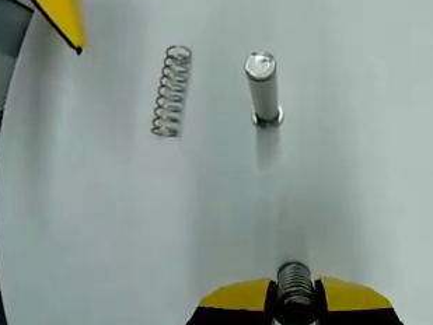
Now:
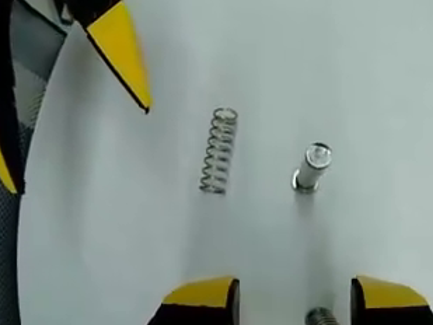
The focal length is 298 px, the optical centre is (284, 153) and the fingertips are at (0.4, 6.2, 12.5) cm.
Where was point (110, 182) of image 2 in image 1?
[69, 144]
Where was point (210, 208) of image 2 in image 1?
[164, 152]
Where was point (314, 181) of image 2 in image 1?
[276, 111]
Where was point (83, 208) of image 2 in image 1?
[47, 175]
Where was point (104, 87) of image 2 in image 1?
[65, 53]
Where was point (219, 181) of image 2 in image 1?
[172, 122]
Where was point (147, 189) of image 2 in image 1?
[103, 143]
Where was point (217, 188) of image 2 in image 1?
[170, 130]
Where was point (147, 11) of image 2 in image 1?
out of view
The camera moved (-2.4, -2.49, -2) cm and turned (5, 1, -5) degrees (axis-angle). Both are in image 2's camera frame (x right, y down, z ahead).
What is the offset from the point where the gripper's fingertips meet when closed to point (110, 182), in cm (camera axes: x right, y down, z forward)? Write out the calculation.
Same point in image 1: (69, 144)
Lens distortion: too large to triangulate
Depth ≈ 17.5 cm
Right of the camera ≈ -11.7 cm
Down from the camera ≈ 2.0 cm
Offset = (right, down, depth) − fingertips = (-11.7, 2.0, 17.5) − (0.4, 6.2, 12.5) = (-12.1, -4.2, 5.0) cm
Between the fingers? no
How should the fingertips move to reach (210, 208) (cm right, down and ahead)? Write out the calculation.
Same point in image 1: (164, 152)
Lens distortion: too large to triangulate
Depth ≈ 17.4 cm
Right of the camera ≈ -4.5 cm
Down from the camera ≈ 3.3 cm
Offset = (right, down, depth) − fingertips = (-4.5, 3.3, 17.4) − (0.4, 6.2, 12.5) = (-4.9, -2.9, 4.9) cm
Between the fingers? no
